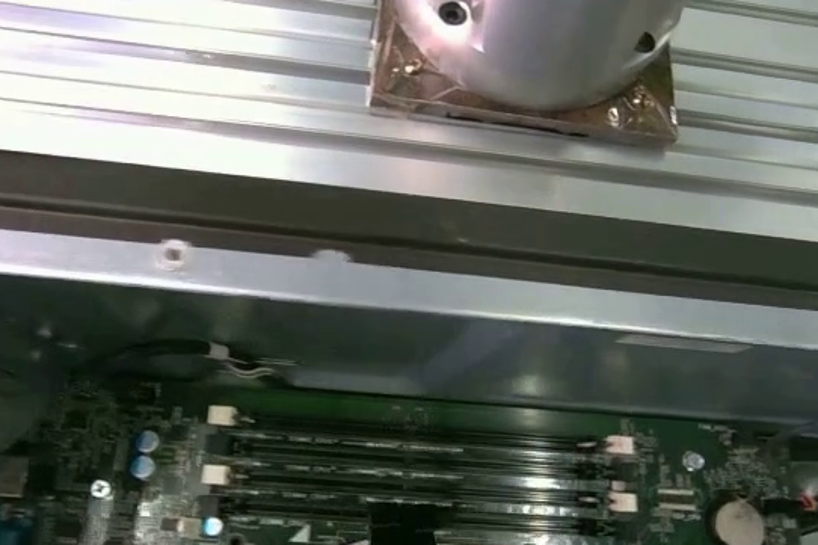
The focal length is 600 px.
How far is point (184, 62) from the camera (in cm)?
29.4
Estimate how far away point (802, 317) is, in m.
0.096
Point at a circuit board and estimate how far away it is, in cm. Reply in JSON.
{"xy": [227, 485], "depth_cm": 20.8}
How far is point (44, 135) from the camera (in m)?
0.275
